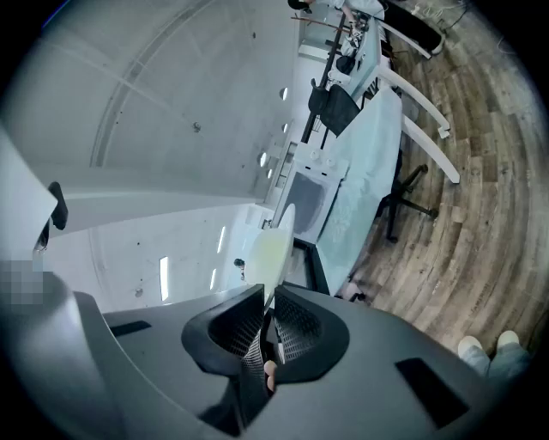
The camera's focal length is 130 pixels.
[request] If I'm looking through this camera, how far away is the spot at pixel column 250, row 216 (millimetres)? Number only.
[reply] 5495
[request] Which is more close to camera, the spot at pixel column 363, row 243 or the spot at pixel column 349, row 323?
[reply] spot at pixel column 349, row 323
[request] Next, the distance between the spot at pixel column 250, row 216 and the spot at pixel column 311, row 121. (in millimetres) Number only.
[reply] 4650
